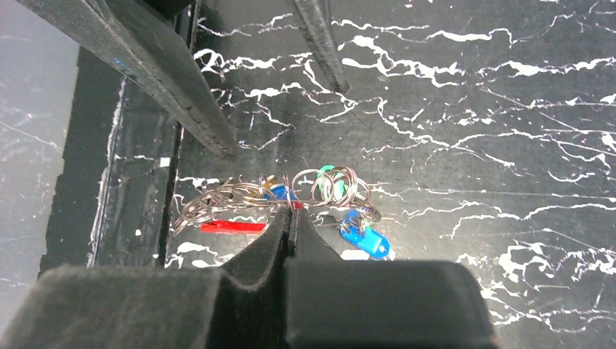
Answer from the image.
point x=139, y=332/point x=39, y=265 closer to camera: Point x=139, y=332
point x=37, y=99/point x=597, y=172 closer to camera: Point x=597, y=172
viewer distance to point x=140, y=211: 31.3 centimetres
